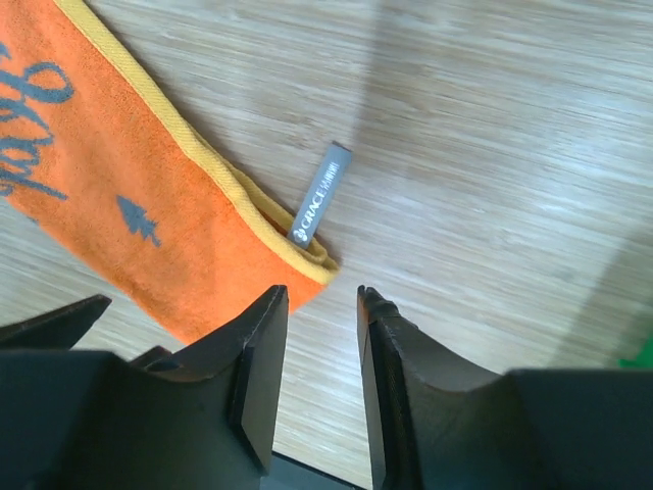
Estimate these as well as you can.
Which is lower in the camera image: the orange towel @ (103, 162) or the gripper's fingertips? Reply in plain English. The gripper's fingertips are lower in the camera image.
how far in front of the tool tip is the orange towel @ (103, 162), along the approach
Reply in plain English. Along the tool axis, the orange towel @ (103, 162) sits beyond the tool tip by 98 mm.
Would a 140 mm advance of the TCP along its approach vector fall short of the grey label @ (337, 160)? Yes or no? No.
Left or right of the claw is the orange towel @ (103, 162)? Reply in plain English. Relative to the gripper, the orange towel @ (103, 162) is on the left.
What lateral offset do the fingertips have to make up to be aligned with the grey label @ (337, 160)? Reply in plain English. The sideways correction needed to align the end effector with the grey label @ (337, 160) is 7 mm to the right.
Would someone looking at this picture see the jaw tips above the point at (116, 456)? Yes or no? Yes.
